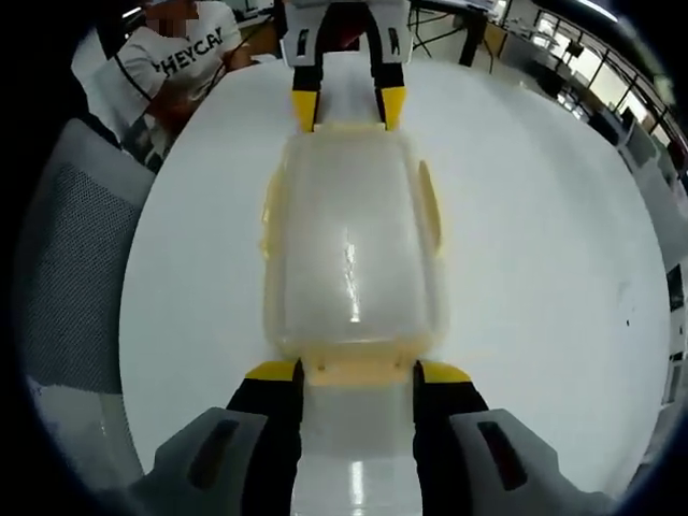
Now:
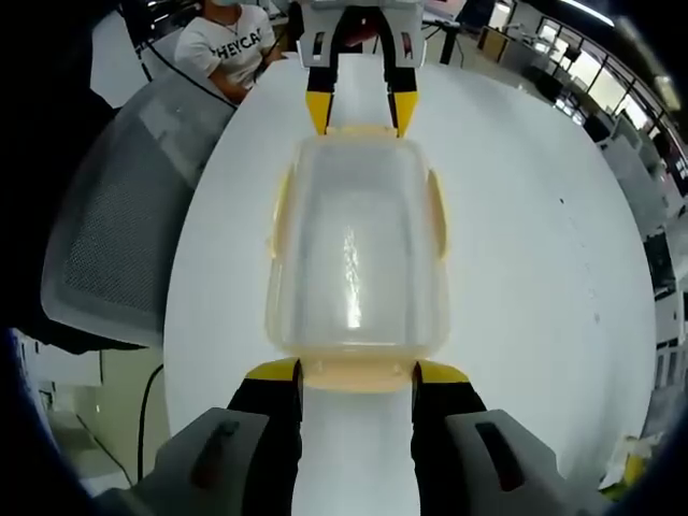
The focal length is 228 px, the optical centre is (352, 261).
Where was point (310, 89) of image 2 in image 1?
moved
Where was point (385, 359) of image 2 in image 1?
moved
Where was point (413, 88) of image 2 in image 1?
moved
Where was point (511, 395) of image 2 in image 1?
out of view
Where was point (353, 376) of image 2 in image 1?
moved
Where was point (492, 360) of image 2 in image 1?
out of view
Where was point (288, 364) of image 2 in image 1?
on the gripper
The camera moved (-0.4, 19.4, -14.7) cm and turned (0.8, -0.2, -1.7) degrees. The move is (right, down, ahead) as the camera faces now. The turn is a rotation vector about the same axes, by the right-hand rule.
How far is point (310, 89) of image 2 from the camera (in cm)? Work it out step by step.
Match in image 1: it moved, so can't triangulate
Estimated depth ≈ 14.3 cm
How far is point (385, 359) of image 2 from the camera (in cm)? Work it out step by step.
Match in image 1: it moved, so can't triangulate
Estimated depth ≈ 11.1 cm
